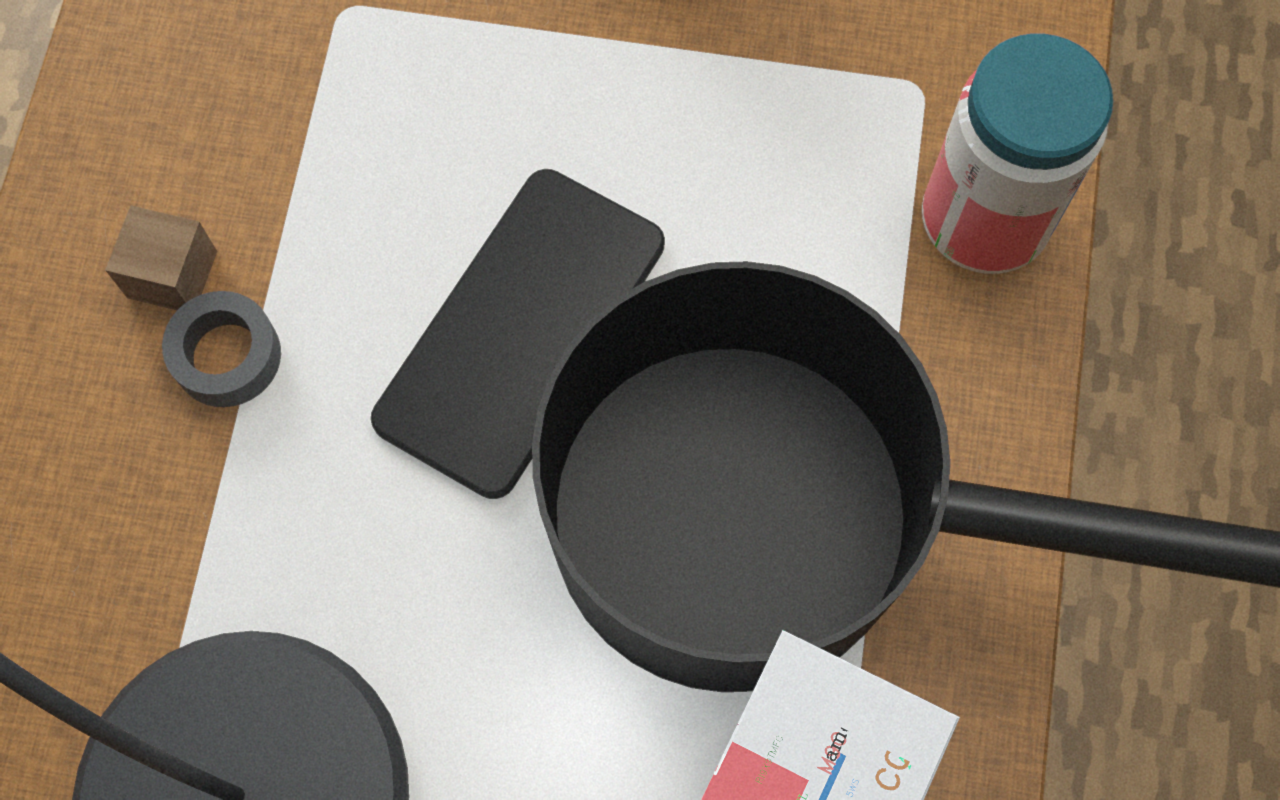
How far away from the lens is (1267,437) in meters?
1.60

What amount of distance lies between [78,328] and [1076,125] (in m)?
0.47

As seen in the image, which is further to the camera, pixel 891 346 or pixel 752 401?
pixel 752 401

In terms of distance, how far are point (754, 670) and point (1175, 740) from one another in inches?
38.75

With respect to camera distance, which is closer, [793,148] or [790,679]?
[790,679]

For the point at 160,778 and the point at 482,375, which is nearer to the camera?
the point at 160,778

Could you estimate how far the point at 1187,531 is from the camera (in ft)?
2.08

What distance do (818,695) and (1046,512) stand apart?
183mm

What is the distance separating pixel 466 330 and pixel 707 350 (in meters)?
0.12

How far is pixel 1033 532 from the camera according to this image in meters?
0.65

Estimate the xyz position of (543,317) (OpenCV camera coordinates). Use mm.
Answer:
(-46, -39, 775)

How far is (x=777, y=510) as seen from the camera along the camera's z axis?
0.75 meters

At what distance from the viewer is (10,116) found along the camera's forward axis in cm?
172.3

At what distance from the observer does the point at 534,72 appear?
32.55 inches

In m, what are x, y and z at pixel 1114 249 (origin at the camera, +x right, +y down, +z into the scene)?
(0.486, -0.154, 1.671)

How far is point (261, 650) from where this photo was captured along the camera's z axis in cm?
71.4

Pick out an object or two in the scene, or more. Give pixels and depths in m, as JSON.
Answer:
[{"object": "pot", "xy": [782, 477], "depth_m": 0.753}, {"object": "phone", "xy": [512, 330], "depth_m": 0.773}]

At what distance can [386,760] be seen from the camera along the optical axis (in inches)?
27.51
